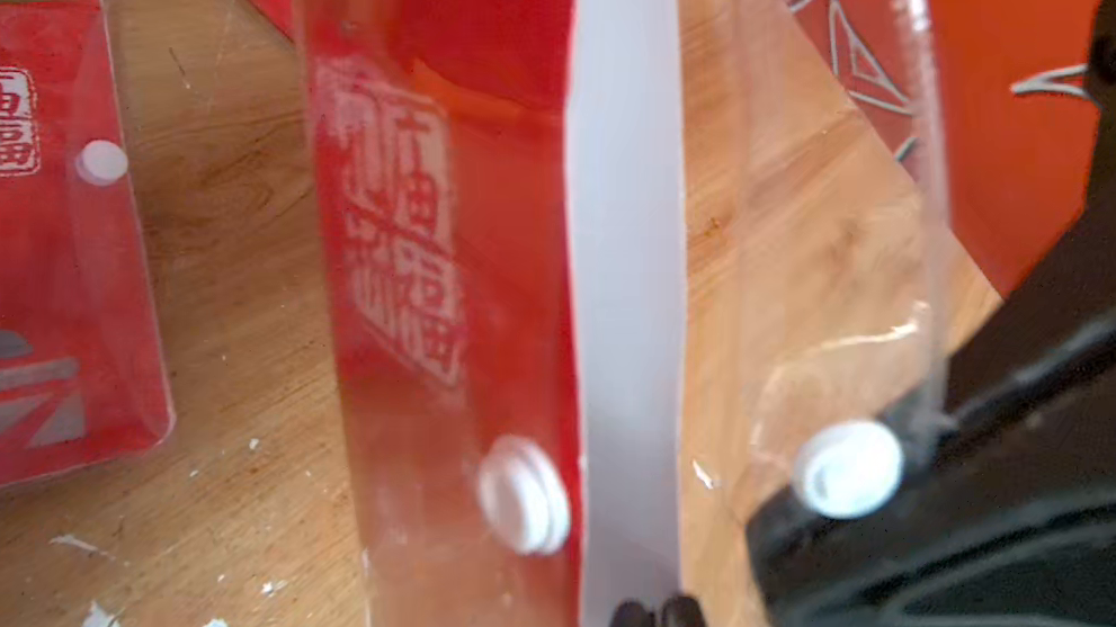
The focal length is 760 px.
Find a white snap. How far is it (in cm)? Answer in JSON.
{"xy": [847, 473], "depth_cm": 8.4}
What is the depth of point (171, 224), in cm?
24.9
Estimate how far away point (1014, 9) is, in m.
0.528
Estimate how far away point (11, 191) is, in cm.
22.0
